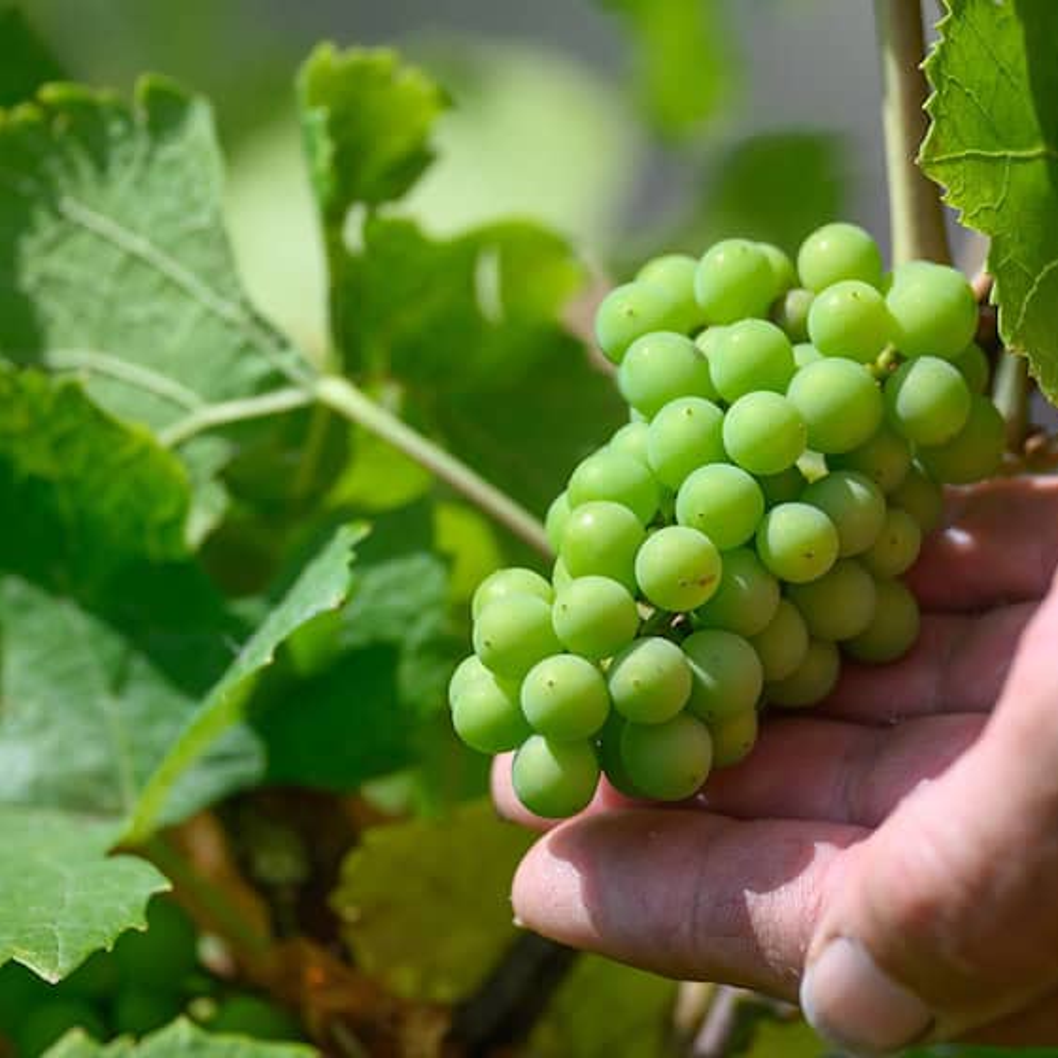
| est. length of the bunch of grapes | 11 centimeters. |
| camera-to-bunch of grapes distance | 43 centimeters. |
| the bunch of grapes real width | 7 centimeters. |
